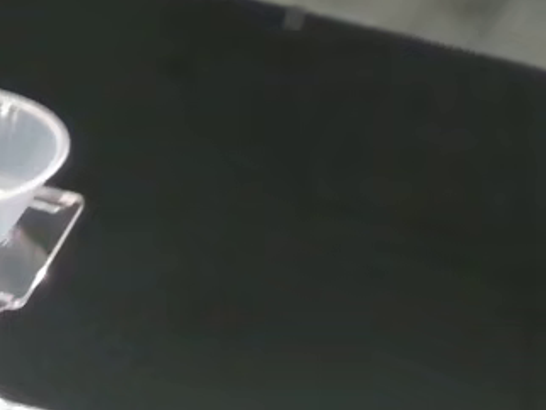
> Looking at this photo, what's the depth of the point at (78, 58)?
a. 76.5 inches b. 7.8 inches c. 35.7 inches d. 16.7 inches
c. 35.7 inches
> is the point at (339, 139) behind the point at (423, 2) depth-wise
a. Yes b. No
b. No
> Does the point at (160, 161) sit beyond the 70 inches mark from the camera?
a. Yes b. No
b. No
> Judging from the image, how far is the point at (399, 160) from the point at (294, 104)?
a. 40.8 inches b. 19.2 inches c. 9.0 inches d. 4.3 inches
d. 4.3 inches
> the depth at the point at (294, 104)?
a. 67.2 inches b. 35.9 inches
b. 35.9 inches
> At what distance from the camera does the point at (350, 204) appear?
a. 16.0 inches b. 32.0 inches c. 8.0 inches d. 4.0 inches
b. 32.0 inches
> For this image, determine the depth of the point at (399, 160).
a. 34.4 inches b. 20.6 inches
a. 34.4 inches
